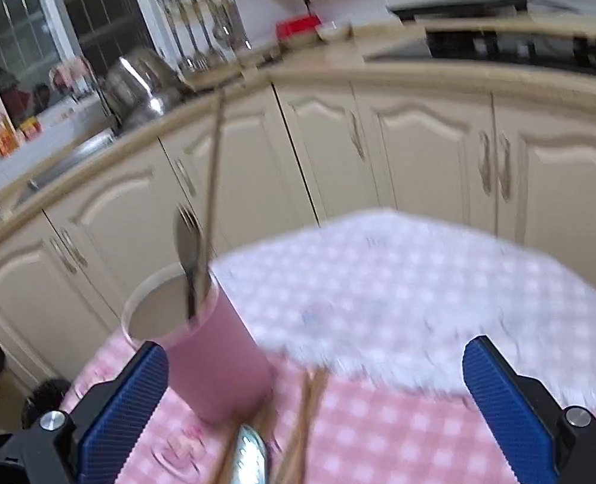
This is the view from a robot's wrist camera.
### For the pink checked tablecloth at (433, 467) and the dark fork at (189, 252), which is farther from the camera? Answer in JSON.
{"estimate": "dark fork"}

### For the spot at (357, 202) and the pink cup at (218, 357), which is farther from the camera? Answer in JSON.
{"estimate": "spot at (357, 202)"}

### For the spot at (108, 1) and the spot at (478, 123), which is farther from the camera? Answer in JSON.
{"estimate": "spot at (108, 1)"}

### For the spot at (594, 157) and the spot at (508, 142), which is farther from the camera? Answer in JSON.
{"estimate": "spot at (508, 142)"}

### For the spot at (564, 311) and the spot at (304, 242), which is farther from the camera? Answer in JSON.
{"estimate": "spot at (304, 242)"}

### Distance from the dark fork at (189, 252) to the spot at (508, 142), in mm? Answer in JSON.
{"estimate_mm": 619}

